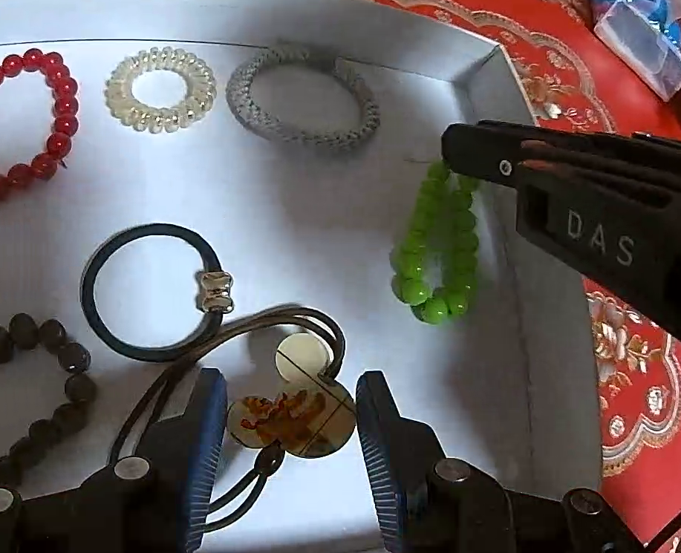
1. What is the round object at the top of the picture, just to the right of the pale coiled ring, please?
A grey textured bangle
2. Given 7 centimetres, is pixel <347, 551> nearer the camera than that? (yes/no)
no
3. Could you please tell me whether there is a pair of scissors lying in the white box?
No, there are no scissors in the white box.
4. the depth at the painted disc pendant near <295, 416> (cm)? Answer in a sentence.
It's roughly 12.5 centimetres from the lens.
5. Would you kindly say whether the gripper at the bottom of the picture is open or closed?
The gripper is open, with a gap between its two jaws.
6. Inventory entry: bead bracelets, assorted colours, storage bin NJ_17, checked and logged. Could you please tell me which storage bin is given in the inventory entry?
NJ_17
